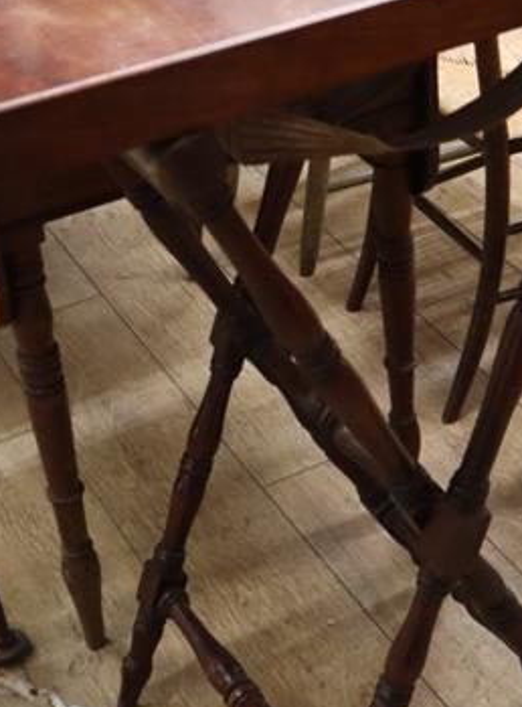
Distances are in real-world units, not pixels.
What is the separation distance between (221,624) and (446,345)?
643mm

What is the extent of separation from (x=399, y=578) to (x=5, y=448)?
0.64 meters

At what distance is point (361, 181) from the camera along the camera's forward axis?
254 cm

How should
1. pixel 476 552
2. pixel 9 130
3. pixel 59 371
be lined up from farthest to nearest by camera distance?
1. pixel 59 371
2. pixel 476 552
3. pixel 9 130

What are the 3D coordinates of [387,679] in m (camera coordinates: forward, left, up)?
(1.49, -0.12, -0.31)

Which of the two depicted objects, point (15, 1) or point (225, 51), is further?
point (15, 1)

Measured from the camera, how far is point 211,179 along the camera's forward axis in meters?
1.15

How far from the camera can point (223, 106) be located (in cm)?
106

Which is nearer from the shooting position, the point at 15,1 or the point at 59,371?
the point at 15,1

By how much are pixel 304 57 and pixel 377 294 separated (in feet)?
4.71

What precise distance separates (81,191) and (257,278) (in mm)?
516

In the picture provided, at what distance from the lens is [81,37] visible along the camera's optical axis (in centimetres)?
116

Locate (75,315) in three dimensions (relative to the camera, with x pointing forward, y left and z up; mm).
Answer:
(2552, 305, 64)

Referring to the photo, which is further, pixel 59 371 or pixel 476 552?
pixel 59 371

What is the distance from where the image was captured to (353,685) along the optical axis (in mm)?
1860

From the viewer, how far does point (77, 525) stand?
182cm

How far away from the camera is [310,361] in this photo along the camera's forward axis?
129cm

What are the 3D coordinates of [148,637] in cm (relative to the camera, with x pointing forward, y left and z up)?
(179, 13, -32)

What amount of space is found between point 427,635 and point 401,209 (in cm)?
59

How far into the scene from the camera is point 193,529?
2.11 meters

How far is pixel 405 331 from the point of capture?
1.93 meters

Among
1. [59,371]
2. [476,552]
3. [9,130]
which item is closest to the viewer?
[9,130]

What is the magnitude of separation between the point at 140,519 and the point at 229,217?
3.35 ft
